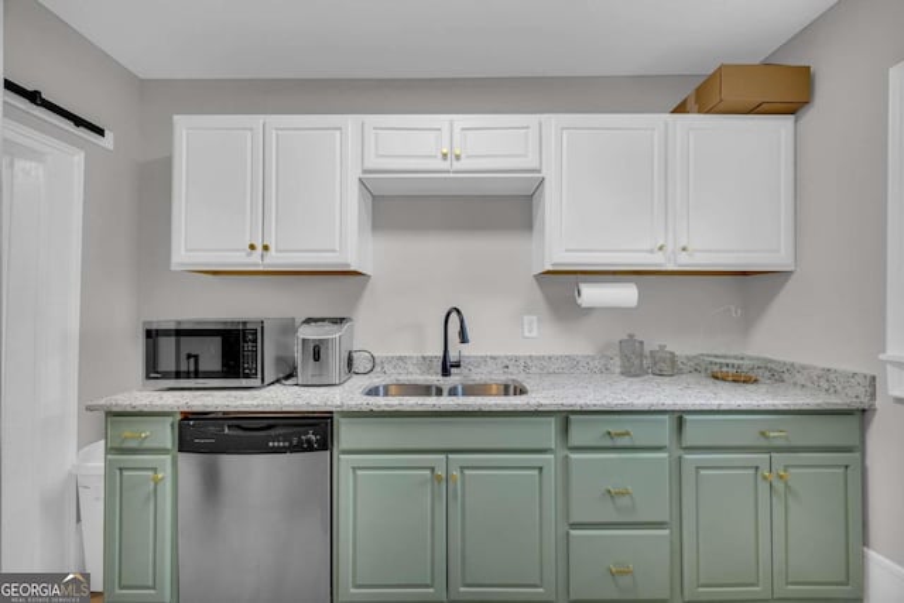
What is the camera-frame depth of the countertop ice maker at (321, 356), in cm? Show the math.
Opposite edges: (323, 317), (323, 386)
Actual size across the line of sight ≈ 31.2 cm
Apparent size = 386 - 317 = 69 px
Focal length ≈ 470 px
Distance from the camera = focal length · actual size / apparent size = 470 · 31.2 / 69 = 212.5 cm
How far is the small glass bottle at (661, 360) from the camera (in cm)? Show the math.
Opposite edges: (662, 344), (662, 376)
Actual size across the line of sight ≈ 16.2 cm
Apparent size = 376 - 344 = 32 px
Distance from the camera = focal length · actual size / apparent size = 470 · 16.2 / 32 = 237.9 cm
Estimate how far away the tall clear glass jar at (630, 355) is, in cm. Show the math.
Opposite edges: (631, 333), (633, 377)
Actual size across the line of sight ≈ 22.2 cm
Apparent size = √((633 - 631)² + (377 - 333)²) = 44 px
Distance from the camera = focal length · actual size / apparent size = 470 · 22.2 / 44 = 237.1 cm
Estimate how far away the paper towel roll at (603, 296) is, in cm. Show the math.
Opposite edges: (575, 295), (638, 295)
Actual size across the line of sight ≈ 30.7 cm
Apparent size = 638 - 575 = 63 px
Distance from the camera = focal length · actual size / apparent size = 470 · 30.7 / 63 = 229.0 cm
